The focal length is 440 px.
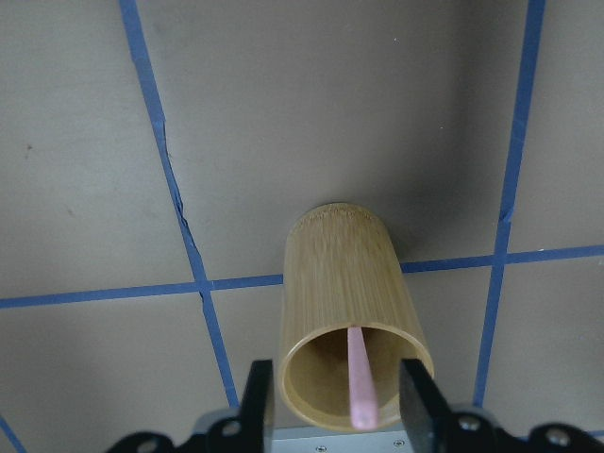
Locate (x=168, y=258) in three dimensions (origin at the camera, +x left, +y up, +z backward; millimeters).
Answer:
(106, -25, -343)

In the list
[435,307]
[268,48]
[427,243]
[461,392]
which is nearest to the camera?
[268,48]

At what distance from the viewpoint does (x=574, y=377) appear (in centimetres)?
41.4

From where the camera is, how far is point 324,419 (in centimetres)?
24.7

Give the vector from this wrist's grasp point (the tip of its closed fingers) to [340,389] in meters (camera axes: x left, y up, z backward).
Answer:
(-0.010, -0.042, -0.109)

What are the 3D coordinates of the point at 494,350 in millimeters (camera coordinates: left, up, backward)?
(-172, -112, -396)

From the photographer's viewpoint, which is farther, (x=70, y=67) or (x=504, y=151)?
(x=504, y=151)

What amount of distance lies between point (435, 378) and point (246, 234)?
0.759 ft

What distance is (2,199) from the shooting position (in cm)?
31.8

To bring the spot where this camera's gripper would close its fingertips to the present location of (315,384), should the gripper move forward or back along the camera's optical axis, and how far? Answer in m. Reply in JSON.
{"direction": "forward", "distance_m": 0.103}

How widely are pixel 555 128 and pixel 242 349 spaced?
0.302 metres

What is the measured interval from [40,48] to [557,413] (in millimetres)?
542

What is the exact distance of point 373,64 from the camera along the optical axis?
0.270m

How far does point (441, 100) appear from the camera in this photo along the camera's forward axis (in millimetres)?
281

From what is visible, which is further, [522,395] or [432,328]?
[522,395]

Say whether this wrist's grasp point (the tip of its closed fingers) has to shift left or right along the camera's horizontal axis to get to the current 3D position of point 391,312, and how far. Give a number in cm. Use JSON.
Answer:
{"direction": "right", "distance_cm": 3.2}

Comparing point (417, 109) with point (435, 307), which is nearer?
point (417, 109)

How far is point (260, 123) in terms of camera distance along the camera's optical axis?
0.289m

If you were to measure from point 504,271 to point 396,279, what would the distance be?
141 millimetres

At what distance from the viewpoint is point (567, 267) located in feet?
1.144

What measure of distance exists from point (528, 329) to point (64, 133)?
1.302 feet

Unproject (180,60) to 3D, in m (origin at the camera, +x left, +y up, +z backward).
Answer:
(0.075, 0.102, -0.269)

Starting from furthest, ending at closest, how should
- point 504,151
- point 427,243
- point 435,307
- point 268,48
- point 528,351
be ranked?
point 528,351 > point 435,307 > point 427,243 > point 504,151 > point 268,48

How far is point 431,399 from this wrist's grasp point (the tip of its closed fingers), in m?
0.043

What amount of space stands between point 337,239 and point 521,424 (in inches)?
13.01

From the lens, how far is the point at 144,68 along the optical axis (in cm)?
27.1

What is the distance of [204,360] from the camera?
1.316 ft
